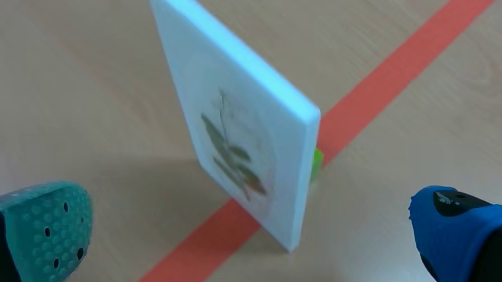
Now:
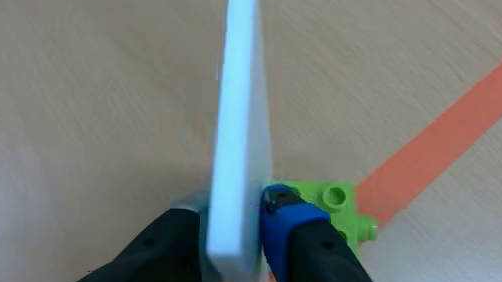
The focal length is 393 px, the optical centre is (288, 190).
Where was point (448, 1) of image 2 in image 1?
out of view
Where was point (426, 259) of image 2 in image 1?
[347, 206]
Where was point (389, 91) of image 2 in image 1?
[311, 68]
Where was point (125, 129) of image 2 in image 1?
[77, 120]
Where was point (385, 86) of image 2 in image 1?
[308, 64]
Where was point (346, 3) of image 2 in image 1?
out of view
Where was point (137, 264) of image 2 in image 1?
on the gripper
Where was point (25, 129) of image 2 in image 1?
out of view
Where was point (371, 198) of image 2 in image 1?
hidden
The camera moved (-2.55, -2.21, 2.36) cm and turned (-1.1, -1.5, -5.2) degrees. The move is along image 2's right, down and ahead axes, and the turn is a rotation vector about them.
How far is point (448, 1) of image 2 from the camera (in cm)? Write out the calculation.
In image 1: out of view, so can't triangulate
Estimated depth ≈ 22.4 cm
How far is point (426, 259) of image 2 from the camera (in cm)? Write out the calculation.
In image 1: (347, 206)
Lens distortion: small
Without the rotation = (347, 206) rotated by (1.1, 1.5, 5.2) degrees = (356, 204)
Disparity in x = 356 - 426 = -70 px
Pixels from centre = 356 - 288 = 68 px
Depth = (focal length · move right - pixels from centre · move ahead) / disparity = (393 · (-2.55) - 68 · 2.36) / (-70) = (-1002.15 - 160.48) / (-70) = -1162.63 / (-70) = 16.6 cm
